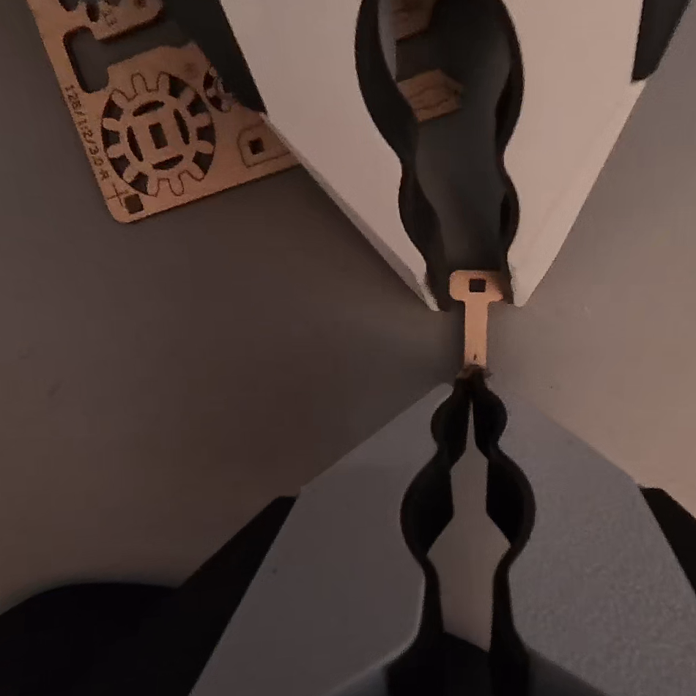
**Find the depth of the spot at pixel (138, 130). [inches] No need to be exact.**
about 7in

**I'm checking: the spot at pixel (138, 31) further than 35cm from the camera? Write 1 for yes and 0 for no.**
0

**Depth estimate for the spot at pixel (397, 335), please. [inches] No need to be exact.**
about 7in

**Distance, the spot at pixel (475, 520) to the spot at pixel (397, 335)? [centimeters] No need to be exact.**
about 6cm

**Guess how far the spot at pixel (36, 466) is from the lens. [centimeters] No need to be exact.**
about 20cm

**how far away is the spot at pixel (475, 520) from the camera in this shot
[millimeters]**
about 163mm

